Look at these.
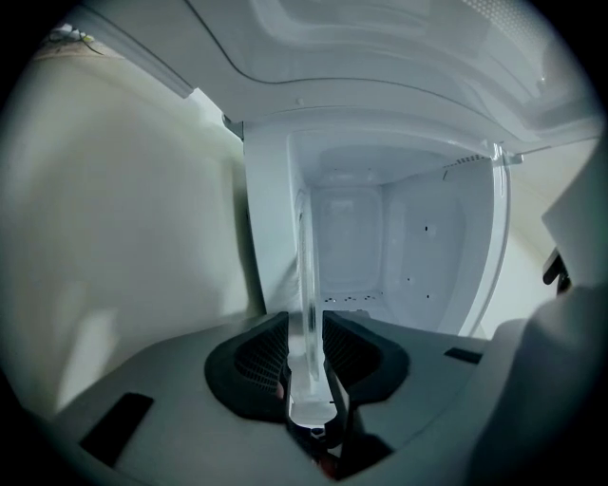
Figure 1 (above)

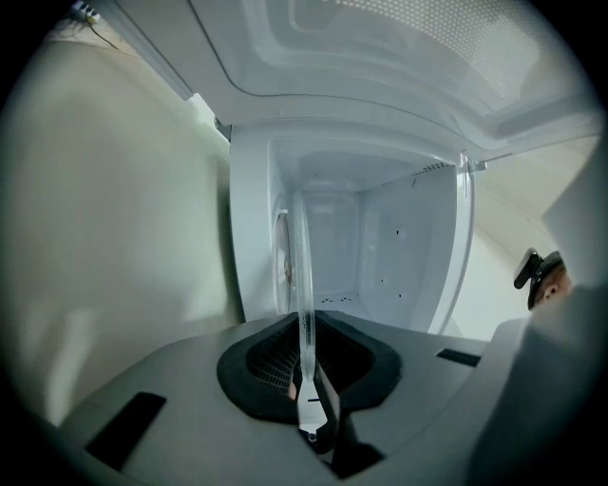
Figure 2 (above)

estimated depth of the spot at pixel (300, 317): 9 cm
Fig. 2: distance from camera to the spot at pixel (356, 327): 7 cm
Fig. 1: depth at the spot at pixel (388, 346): 5 cm
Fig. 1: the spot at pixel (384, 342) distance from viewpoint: 5 cm
